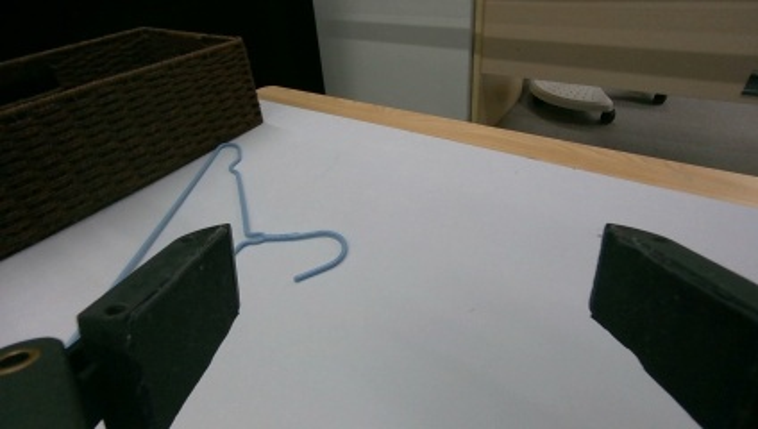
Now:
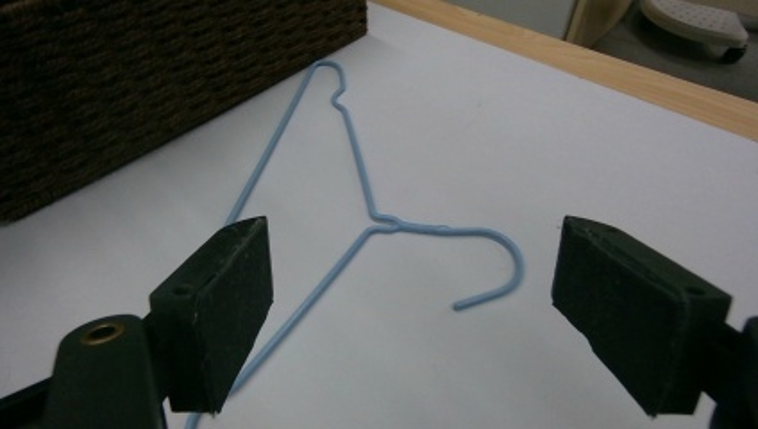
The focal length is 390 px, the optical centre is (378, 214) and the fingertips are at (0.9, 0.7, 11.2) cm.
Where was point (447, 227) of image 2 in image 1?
[297, 233]
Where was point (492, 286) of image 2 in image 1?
[324, 262]
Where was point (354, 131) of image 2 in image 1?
[243, 186]
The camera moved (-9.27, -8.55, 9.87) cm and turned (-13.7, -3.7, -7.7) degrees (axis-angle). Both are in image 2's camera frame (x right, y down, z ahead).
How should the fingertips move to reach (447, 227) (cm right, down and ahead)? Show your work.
Same point in image 1: (297, 233)
Lens distortion: small
Corrected for the turn = (297, 233) rotated by (13.7, 3.7, 7.7) degrees = (326, 130)
Parallax in x = 326 − 447 = -121 px
Pixels from centre = 326 − 378 = -52 px
Depth = (focal length × move right − pixels from centre × move ahead) / parallax = (390 × (-9.27) − (-52) × 9.87) / (-121) = (-3615.3 − (-513.24)) / (-121) = -3102.06 / (-121) = 25.6 cm
Right of the camera = (x − centre x) × depth / focal length = (447 − 378) × 25.6 / 390 = 4.5 cm
Down from the camera = (y − centre y) × depth / focal length = (227 − 214) × 25.6 / 390 = 0.9 cm
From the fingertips = (right, down, depth) − fingertips = (4.5, 0.9, 25.6) − (0.9, 0.7, 11.2) = (3.6, 0.2, 14.4) cm
Is that point where the fingertips would close? no
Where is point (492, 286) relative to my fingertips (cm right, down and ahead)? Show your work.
Same point in image 1: (324, 262)
Lens distortion: small
Corrected for the turn = (324, 262) rotated by (13.7, 3.7, 7.7) degrees = (350, 163)
Parallax in x = 350 − 492 = -142 px
Pixels from centre = 350 − 378 = -28 px
Depth = (focal length × move right − pixels from centre × move ahead) / parallax = (390 × (-9.27) − (-28) × 9.87) / (-142) = (-3615.3 − (-276.36)) / (-142) = -3338.94 / (-142) = 23.5 cm
Right of the camera = (x − centre x) × depth / focal length = (492 − 378) × 23.5 / 390 = 6.9 cm
Down from the camera = (y − centre y) × depth / focal length = (286 − 214) × 23.5 / 390 = 4.3 cm
From the fingertips = (right, down, depth) − fingertips = (6.9, 4.3, 23.5) − (0.9, 0.7, 11.2) = (6.0, 3.6, 12.3) cm
Is that point where the fingertips would close? no
